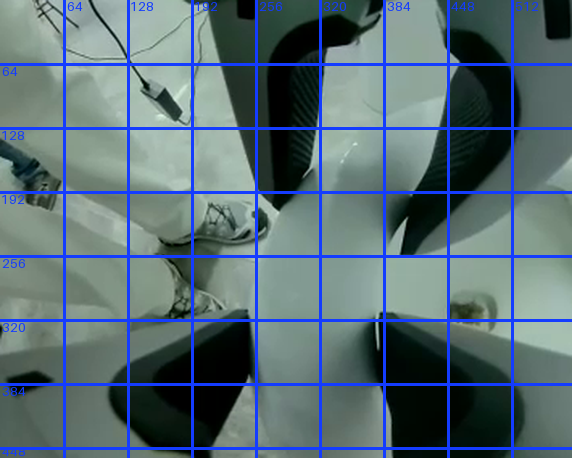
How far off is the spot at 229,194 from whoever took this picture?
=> 0.647m.
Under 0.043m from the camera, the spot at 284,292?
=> No.
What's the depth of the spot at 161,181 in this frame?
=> 0.389m.
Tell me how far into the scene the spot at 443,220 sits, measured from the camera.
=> 0.068m.
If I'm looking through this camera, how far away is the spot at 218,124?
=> 0.729m.
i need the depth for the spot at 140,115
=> 0.829m.
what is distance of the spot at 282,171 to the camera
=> 0.090m.
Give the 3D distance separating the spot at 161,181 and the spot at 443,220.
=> 0.420m.
